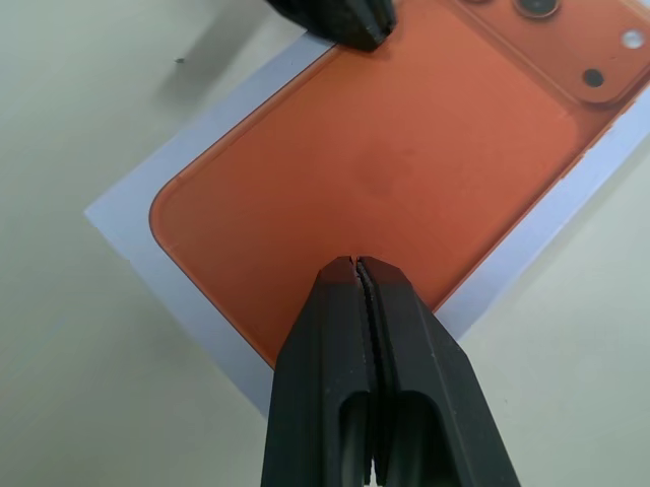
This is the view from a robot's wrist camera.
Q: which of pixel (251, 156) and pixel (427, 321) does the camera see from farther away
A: pixel (251, 156)
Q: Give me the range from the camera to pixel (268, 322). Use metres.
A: 0.095
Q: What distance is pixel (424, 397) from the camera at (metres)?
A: 0.057
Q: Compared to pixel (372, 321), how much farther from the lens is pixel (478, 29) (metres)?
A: 0.053
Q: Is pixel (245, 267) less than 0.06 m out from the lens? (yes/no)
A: No
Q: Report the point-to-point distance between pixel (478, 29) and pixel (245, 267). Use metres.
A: 0.103
